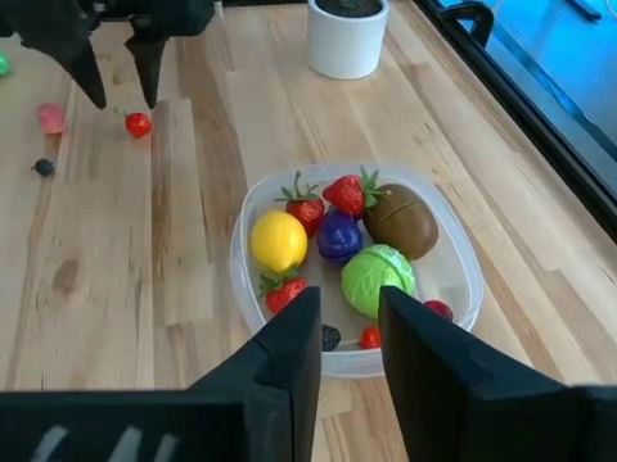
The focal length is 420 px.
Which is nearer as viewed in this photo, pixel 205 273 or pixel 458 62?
pixel 205 273

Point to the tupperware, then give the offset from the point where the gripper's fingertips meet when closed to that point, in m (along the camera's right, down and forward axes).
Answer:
[458,263], offset (0.116, 0.009, 0.246)

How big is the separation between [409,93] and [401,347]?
48.4 cm

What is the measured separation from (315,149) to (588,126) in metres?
2.25

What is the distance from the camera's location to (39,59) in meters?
0.51

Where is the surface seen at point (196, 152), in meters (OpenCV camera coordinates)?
(-0.114, -0.080, 0.425)

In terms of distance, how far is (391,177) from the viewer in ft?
1.35

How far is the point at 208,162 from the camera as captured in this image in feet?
1.37

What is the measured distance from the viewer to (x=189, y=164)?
1.352 feet

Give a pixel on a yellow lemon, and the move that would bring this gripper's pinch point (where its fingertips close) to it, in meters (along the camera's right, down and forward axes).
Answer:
(278, 239), offset (-0.034, -0.013, 0.201)

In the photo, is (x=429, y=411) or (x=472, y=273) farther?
(x=472, y=273)

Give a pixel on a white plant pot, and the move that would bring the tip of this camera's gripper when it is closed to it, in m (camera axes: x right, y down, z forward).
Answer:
(347,35), offset (0.033, -0.245, 0.371)

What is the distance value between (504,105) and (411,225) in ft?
0.95

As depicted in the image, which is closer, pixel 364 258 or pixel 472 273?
pixel 364 258

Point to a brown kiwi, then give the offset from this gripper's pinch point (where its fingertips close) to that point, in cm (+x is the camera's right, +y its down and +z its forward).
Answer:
(401, 221), offset (5.8, -2.6, 20.7)

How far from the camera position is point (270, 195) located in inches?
15.41

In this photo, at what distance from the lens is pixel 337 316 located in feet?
1.04

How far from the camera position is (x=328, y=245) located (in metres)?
0.32

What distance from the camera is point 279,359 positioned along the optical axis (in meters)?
0.07

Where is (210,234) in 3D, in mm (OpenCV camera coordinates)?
(-84, 3, 360)

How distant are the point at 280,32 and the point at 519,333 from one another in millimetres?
493
